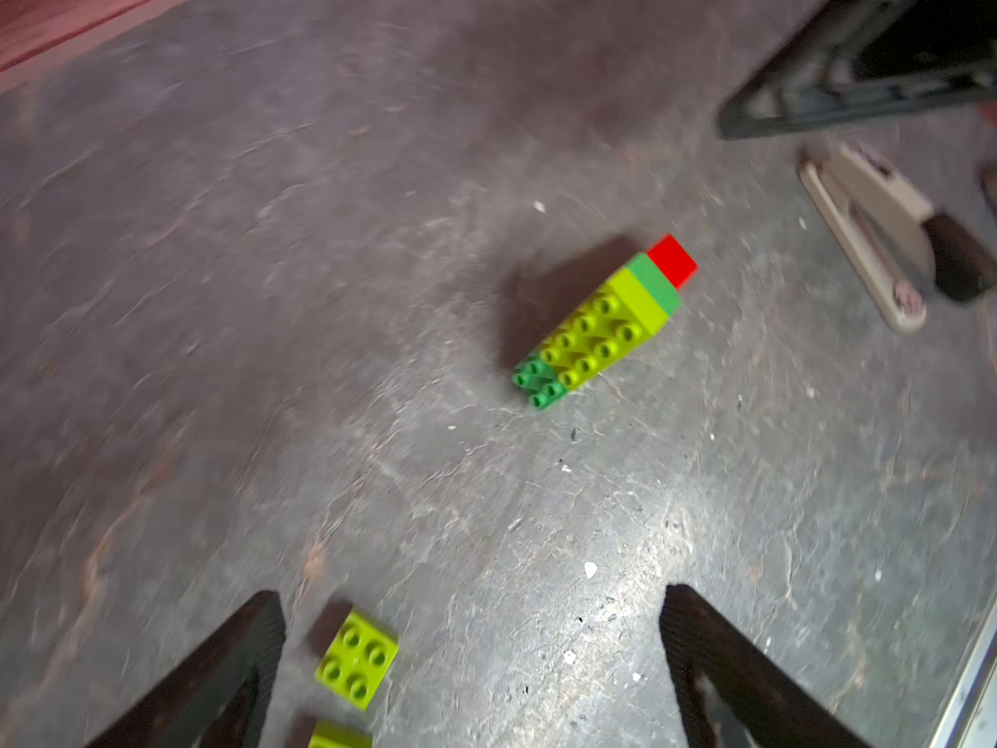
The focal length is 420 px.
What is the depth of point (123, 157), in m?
0.278
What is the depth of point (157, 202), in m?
0.275
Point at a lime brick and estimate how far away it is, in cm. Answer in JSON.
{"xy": [362, 650], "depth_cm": 22.0}
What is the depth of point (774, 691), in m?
0.065
